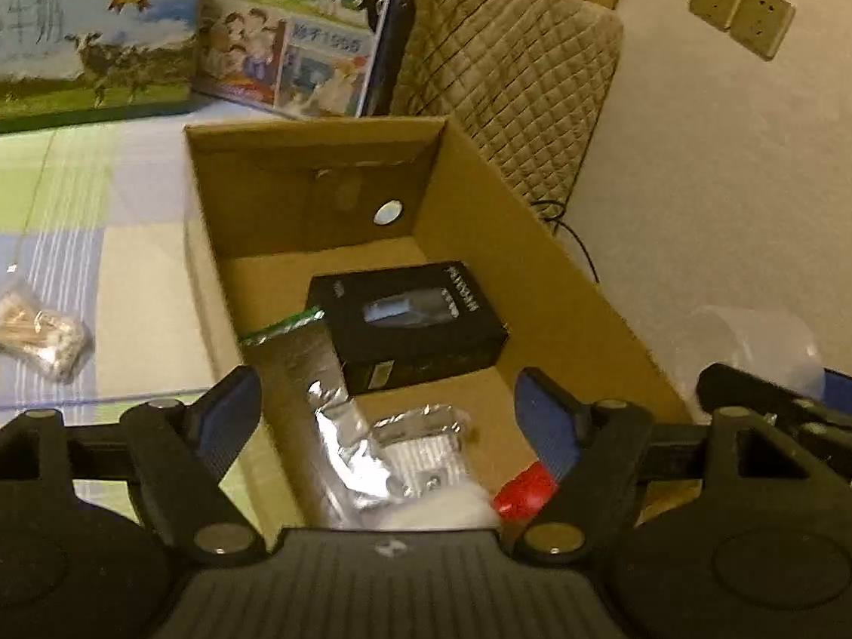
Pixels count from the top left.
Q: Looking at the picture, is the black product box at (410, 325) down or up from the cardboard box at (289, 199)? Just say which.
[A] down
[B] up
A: [A]
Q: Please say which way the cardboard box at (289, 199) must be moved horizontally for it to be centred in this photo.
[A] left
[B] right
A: [B]
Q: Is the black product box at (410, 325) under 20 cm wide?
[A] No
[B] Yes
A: [B]
